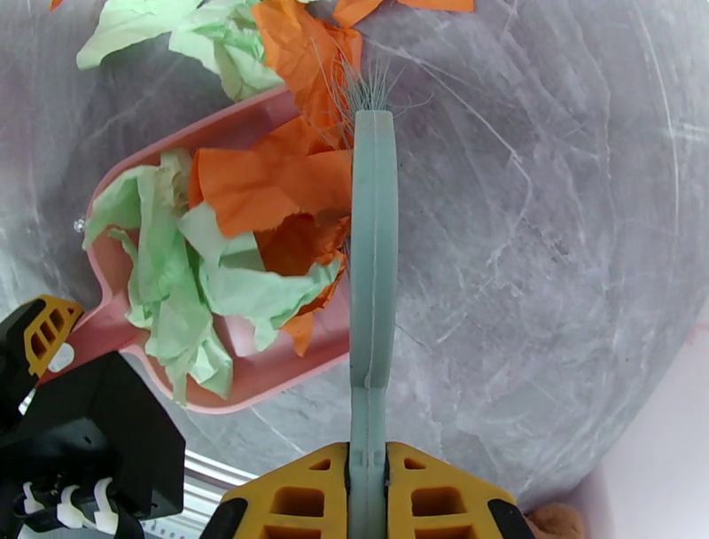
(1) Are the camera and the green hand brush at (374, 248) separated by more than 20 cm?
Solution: No.
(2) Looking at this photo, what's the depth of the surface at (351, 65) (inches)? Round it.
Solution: About 6 in.
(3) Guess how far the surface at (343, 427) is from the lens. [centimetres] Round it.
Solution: About 25 cm.
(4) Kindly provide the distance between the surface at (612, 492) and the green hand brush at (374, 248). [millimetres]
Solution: About 572 mm.
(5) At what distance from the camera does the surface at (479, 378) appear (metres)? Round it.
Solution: About 0.26 m.
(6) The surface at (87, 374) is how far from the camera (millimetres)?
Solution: About 76 mm.
